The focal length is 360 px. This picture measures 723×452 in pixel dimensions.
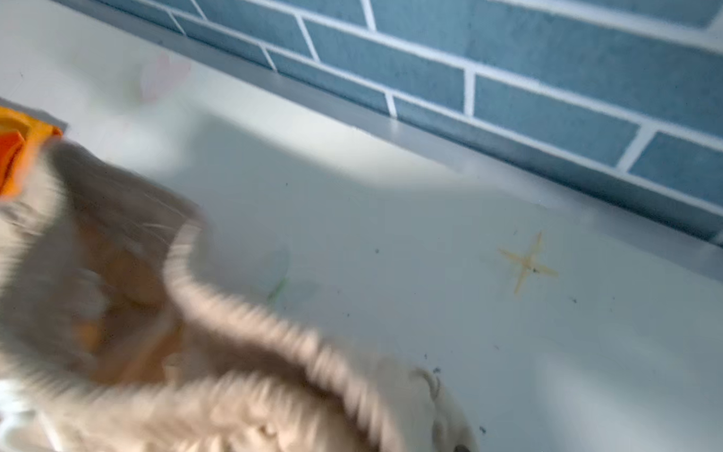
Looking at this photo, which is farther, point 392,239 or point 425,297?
point 392,239

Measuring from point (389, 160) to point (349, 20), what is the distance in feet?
0.267

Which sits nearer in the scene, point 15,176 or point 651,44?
point 651,44

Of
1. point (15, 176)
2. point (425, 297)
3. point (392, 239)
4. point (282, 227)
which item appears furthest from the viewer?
point (15, 176)

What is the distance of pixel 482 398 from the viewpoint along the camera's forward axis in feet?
0.575

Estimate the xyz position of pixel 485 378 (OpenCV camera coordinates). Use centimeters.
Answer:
(6.5, 7.5, 17.9)

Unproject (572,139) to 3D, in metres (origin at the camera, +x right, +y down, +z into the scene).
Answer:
(0.114, -0.043, 0.190)

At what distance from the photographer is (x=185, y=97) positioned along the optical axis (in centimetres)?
32.7

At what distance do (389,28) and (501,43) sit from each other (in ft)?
0.217

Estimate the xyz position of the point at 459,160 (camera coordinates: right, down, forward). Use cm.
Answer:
(6.6, -3.9, 23.9)

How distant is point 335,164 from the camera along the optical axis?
261 millimetres

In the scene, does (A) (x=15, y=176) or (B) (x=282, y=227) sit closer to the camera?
(B) (x=282, y=227)

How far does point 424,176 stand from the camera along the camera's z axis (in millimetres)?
240

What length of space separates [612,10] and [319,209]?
17.9cm

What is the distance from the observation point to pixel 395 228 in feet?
0.750

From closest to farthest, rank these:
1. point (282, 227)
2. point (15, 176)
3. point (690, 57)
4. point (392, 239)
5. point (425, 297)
point (690, 57), point (425, 297), point (392, 239), point (282, 227), point (15, 176)

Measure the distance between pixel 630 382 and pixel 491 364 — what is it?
0.216ft

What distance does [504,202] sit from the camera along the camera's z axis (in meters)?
0.219

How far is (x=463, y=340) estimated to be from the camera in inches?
7.47

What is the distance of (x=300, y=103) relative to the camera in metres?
0.293

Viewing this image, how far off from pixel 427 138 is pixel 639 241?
140mm

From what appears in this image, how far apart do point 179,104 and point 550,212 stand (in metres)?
0.304

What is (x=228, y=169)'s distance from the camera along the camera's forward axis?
283 mm
